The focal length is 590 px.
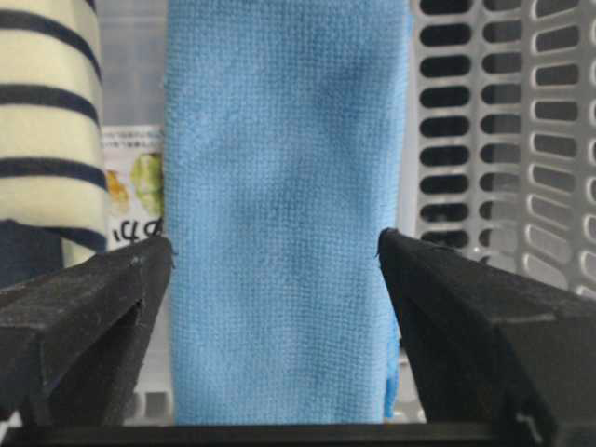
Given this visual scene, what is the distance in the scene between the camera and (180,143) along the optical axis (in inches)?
7.63

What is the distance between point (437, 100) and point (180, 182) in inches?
5.44

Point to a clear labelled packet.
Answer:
(131, 186)

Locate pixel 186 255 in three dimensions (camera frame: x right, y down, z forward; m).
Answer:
(-0.034, 0.012, 0.201)

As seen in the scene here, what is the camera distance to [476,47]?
0.272m

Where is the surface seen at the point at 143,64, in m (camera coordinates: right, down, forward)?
(-0.050, -0.054, 0.207)

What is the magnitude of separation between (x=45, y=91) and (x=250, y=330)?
101 mm

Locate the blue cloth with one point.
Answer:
(284, 214)

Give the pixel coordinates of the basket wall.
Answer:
(484, 140)

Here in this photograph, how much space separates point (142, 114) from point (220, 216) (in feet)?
0.152

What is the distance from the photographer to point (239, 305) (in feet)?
0.675

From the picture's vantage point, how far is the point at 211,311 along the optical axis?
204mm

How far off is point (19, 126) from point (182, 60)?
0.054 meters

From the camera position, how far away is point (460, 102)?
0.905 feet

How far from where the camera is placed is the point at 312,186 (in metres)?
0.198

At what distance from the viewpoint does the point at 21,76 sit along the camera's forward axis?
0.528 feet

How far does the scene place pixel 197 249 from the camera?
0.201 metres
